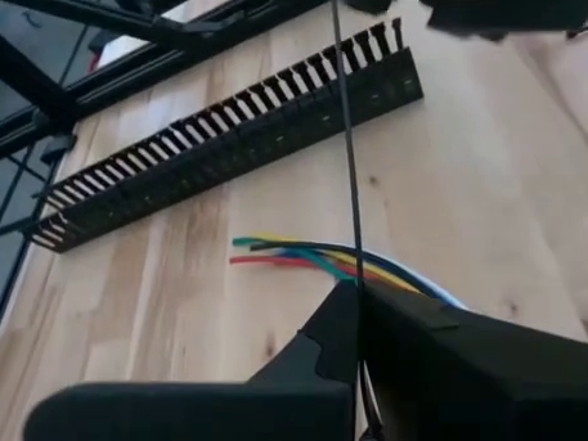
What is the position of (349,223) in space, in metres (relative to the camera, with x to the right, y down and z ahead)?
(0.041, 0.002, 0.302)

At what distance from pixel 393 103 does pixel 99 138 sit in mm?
393

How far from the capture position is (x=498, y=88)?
0.303 m

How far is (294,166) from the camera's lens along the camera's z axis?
0.359 m

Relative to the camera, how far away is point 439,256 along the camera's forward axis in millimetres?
258

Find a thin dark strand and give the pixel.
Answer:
[350, 144]

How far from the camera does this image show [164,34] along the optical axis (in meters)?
0.499

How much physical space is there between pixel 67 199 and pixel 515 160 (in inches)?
17.20

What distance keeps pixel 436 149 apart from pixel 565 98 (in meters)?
0.091

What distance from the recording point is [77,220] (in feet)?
1.372

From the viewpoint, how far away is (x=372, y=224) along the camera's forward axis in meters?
0.293

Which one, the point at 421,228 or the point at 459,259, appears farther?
the point at 421,228

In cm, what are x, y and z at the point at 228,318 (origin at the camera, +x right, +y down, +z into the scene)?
(-4.8, 7.2, 30.8)

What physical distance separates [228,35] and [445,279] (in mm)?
401

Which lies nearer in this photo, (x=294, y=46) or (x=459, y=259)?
(x=459, y=259)

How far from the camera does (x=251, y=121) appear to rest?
351mm

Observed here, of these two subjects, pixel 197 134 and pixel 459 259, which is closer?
pixel 459 259

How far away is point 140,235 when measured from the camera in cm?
40.4
